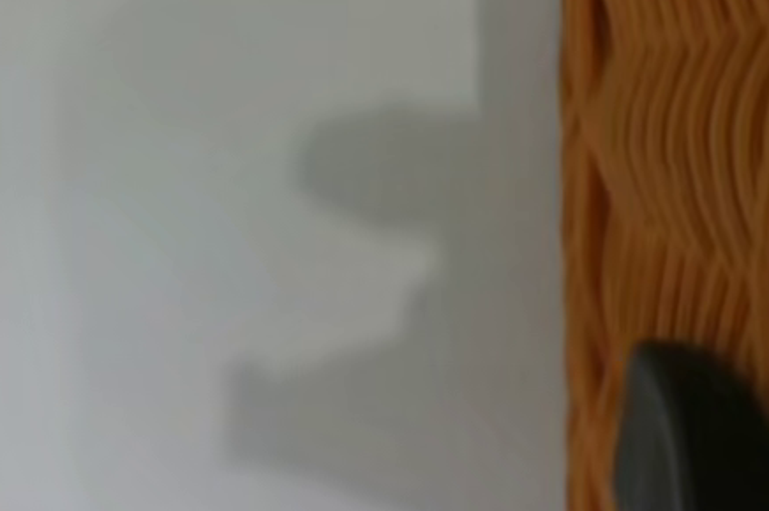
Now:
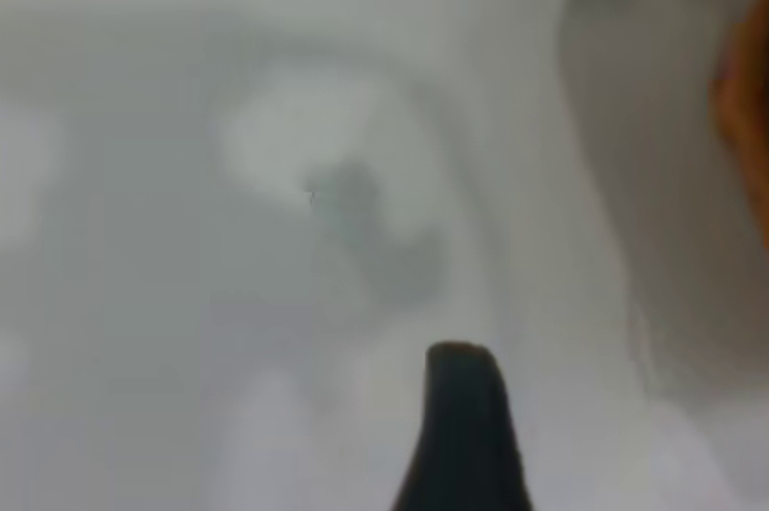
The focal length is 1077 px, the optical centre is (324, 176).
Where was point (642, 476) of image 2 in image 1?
out of view
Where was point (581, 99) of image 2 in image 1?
out of view
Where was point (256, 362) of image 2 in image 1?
out of view
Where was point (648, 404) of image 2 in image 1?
out of view
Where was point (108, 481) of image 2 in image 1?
out of view
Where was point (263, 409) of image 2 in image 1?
out of view
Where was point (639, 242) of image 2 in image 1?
out of view
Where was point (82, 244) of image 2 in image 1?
out of view
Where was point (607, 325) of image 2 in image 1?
out of view
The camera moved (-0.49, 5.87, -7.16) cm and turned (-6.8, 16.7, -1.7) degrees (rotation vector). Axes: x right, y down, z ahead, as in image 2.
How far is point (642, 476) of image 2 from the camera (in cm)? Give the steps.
In image 1: out of view, so can't triangulate
Depth ≈ 39.1 cm
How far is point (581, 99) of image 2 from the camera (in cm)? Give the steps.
In image 1: out of view, so can't triangulate
Depth ≈ 37.4 cm
